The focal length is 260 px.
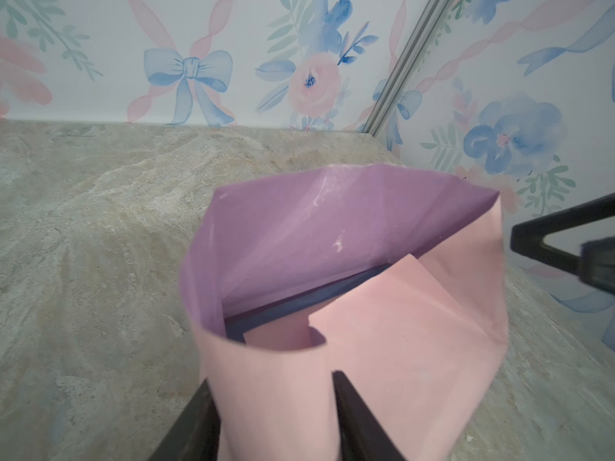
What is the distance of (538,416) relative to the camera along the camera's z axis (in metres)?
0.313

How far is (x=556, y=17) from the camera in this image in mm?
495

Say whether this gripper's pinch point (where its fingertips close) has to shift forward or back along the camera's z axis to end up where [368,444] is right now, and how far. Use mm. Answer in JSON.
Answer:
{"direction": "back", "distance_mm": 31}

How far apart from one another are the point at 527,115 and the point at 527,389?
1.486 feet

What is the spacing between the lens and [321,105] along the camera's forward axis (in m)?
0.616

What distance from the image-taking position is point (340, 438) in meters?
0.080

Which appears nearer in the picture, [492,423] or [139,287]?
[139,287]

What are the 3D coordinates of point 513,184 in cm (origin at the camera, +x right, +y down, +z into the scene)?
(40.2, -8.4, 56.3)

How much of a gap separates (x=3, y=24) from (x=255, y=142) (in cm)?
33.3

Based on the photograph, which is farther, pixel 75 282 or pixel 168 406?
pixel 75 282

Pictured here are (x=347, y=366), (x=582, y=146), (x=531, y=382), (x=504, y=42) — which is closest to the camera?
(x=347, y=366)

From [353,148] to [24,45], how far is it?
55.9 cm

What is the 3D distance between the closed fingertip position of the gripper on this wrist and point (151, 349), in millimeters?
159

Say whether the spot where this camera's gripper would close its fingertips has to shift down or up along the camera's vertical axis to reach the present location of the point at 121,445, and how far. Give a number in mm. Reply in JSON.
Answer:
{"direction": "down", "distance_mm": 80}

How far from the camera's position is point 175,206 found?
0.301 m

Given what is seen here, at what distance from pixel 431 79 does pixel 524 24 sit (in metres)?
0.163

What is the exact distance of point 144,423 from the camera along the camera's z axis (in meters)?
0.165

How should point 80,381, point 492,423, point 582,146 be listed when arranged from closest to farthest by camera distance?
point 80,381, point 492,423, point 582,146

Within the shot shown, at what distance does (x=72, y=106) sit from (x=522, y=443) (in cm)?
66.7

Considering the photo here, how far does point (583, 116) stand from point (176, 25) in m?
0.665

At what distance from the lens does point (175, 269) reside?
9.75 inches

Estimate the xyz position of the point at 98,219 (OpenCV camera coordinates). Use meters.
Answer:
(-0.221, -0.011, 0.250)

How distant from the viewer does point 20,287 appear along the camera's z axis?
0.185 meters

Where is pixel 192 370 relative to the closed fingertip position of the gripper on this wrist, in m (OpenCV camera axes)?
(-0.082, 0.054, 0.104)

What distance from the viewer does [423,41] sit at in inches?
24.94

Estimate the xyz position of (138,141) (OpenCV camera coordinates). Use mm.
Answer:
(-245, -120, 351)

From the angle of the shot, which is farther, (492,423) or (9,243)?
(492,423)
